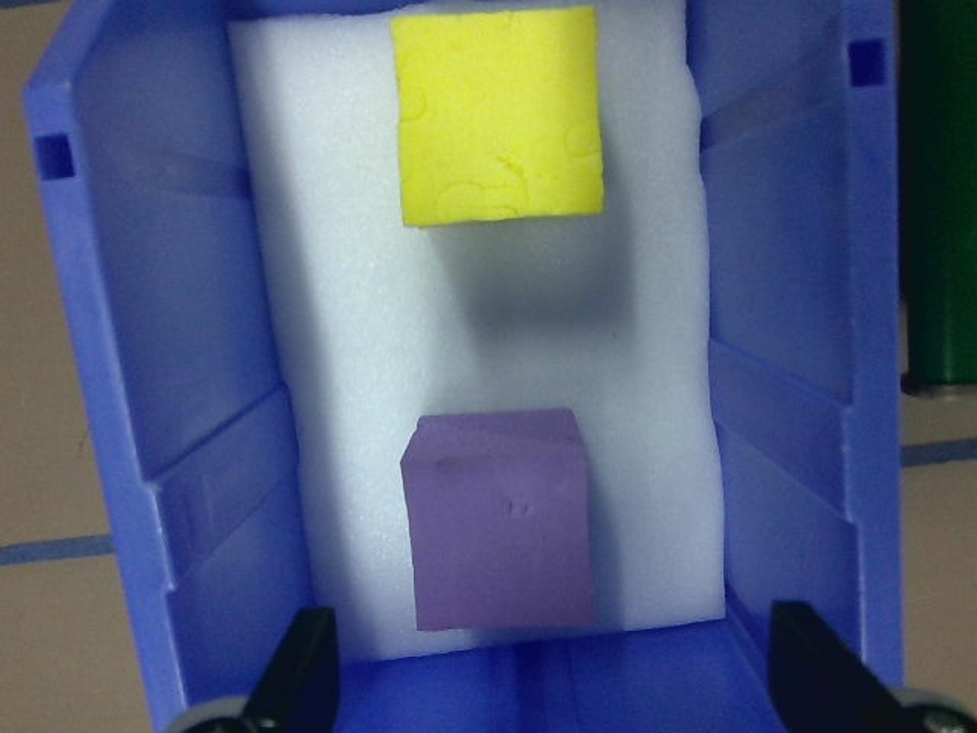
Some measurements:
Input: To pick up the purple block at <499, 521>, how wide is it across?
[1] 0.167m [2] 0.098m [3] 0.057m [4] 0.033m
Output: 3
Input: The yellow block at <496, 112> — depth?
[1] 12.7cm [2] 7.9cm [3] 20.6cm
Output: 3
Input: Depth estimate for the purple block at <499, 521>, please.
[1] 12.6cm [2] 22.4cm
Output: 2
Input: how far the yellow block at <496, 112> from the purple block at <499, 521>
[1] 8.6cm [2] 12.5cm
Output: 2
